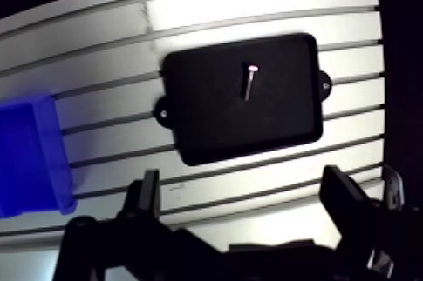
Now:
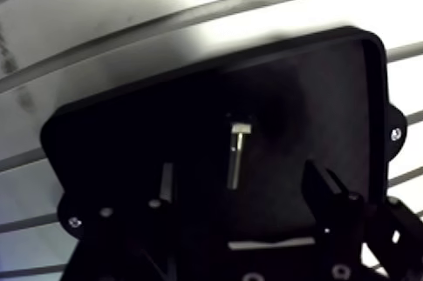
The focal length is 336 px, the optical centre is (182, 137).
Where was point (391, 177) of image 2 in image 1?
[324, 113]
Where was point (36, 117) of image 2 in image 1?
[156, 56]
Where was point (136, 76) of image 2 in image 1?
[208, 43]
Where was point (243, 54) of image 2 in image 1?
[255, 39]
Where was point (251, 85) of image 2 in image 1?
[257, 53]
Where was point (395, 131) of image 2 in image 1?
[325, 84]
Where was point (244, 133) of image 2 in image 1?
[254, 71]
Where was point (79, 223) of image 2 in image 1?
[166, 114]
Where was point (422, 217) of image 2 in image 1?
[351, 147]
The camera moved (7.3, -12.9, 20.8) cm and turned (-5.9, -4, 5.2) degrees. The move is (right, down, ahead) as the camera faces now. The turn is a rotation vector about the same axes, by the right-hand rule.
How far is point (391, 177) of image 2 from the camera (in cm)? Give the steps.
Match in image 1: (324, 113)
Lens distortion: too large to triangulate
Estimated depth ≈ 21.5 cm
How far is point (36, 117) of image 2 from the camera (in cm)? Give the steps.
Match in image 1: (156, 56)
Lens distortion: too large to triangulate
Estimated depth ≈ 18.9 cm
